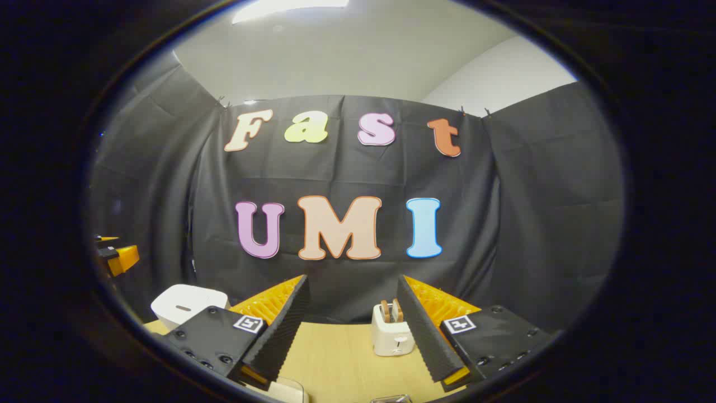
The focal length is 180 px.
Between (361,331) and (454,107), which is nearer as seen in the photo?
(361,331)

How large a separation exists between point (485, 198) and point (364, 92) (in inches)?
76.30

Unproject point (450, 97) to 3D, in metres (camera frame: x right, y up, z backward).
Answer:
(0.887, 1.192, -1.262)

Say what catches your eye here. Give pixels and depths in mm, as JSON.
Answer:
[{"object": "toaster", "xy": [392, 330], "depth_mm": 369}]

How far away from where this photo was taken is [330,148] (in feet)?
2.58

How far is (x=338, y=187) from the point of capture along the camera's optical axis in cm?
76.4

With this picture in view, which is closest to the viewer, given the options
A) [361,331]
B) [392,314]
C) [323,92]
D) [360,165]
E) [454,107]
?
[392,314]

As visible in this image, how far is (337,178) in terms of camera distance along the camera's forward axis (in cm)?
76.9

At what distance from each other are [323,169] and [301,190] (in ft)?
0.47

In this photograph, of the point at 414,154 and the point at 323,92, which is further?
the point at 323,92

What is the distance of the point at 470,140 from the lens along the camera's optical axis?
789mm

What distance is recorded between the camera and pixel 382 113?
2.718 ft

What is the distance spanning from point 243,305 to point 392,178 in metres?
0.76

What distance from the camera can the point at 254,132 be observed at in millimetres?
799

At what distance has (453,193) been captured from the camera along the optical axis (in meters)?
0.76

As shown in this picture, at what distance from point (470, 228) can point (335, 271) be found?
0.65 metres

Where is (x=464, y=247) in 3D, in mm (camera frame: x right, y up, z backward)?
(490, -219, -707)

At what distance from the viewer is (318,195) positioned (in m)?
0.76
